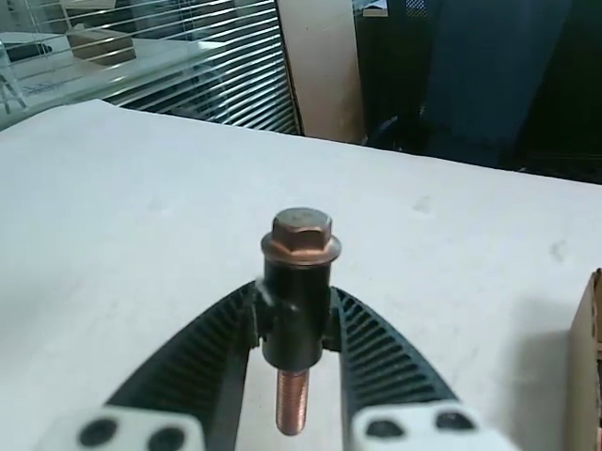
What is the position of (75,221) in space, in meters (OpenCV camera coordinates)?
(-0.213, -0.004, 0.387)

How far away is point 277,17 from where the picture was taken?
966 mm

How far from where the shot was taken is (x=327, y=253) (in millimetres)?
112

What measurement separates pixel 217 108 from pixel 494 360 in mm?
850

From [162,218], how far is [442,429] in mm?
347

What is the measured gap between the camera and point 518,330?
25.2 centimetres

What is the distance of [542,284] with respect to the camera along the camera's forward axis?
0.920ft

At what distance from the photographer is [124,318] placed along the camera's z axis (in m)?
0.283

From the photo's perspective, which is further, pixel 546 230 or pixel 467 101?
pixel 467 101

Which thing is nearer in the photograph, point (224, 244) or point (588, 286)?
point (588, 286)

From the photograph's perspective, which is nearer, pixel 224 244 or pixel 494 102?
pixel 224 244

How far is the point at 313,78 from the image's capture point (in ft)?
3.625

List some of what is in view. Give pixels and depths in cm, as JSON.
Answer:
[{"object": "bolt", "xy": [301, 235], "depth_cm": 10.9}, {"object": "dark sleeve", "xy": [294, 315], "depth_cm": 11.8}]

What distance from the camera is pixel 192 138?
53.0 cm

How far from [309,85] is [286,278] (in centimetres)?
104.8

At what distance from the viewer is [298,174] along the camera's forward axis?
17.14 inches

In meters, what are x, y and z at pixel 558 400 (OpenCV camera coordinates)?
(0.125, 0.088, 0.214)

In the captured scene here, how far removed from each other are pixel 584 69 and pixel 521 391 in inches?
15.19
